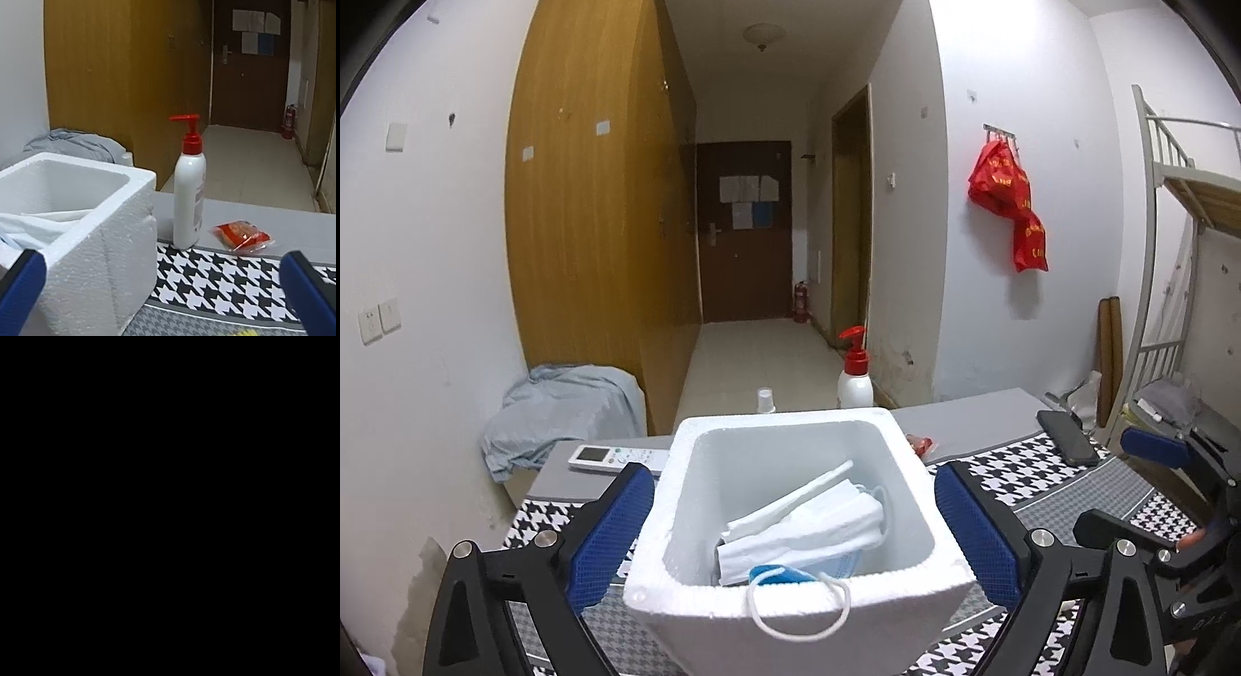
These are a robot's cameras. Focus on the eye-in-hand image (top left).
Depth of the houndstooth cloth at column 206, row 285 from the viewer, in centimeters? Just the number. 34.8
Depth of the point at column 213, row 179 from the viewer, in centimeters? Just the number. 236.4
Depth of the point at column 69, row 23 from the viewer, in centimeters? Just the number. 137.6
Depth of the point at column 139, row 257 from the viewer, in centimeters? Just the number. 28.1
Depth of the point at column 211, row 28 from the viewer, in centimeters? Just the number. 340.4
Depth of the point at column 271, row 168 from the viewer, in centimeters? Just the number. 259.8
